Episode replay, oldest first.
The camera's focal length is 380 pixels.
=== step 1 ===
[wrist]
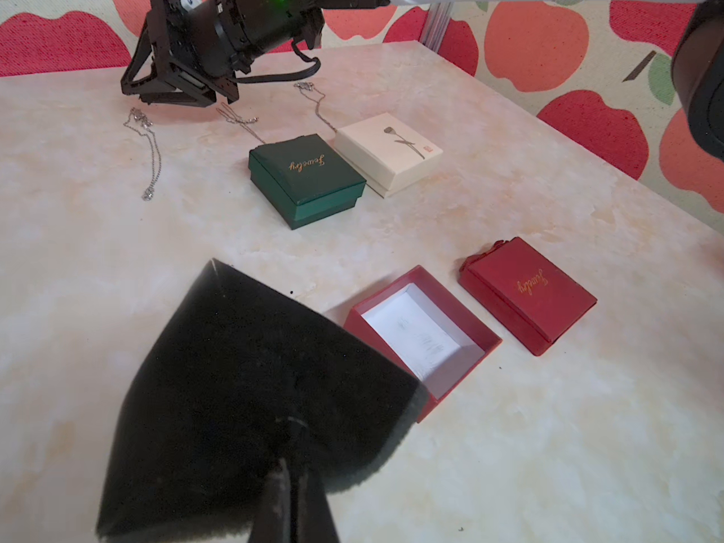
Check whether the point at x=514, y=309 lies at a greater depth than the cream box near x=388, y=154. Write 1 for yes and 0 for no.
0
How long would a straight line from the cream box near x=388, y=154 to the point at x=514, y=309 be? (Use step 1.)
~7.5 inches
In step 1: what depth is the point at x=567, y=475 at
Its depth is about 11.1 inches.
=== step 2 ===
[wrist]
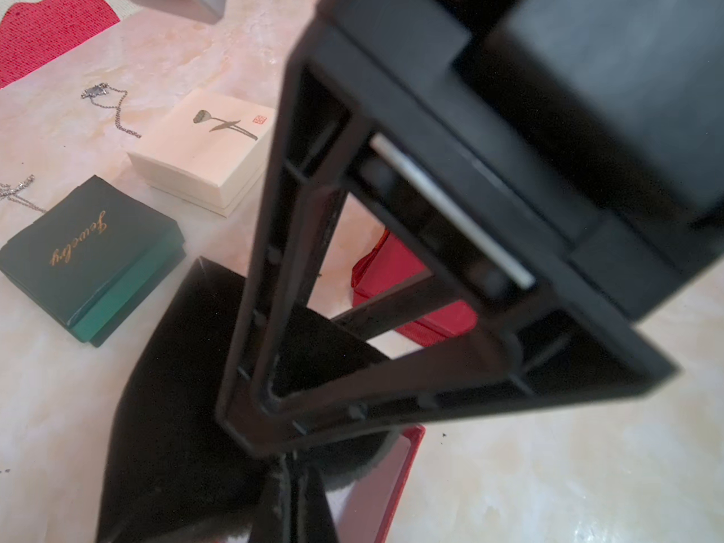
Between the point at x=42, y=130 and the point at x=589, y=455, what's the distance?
Just about 19.0 inches.
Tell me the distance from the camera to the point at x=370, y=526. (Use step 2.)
Roughly 6.5 inches.
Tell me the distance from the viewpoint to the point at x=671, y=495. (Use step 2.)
The depth is 8.0 inches.
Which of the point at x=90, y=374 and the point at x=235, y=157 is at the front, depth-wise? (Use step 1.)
The point at x=90, y=374, by the look of it.
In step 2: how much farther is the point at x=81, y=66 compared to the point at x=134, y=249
Close to 6.9 inches.
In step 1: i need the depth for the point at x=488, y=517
Somewhere near 9.7 inches.
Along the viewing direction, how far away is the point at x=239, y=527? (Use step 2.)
It's about 3.8 inches away.
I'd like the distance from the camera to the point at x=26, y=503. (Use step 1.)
6.7 inches from the camera.
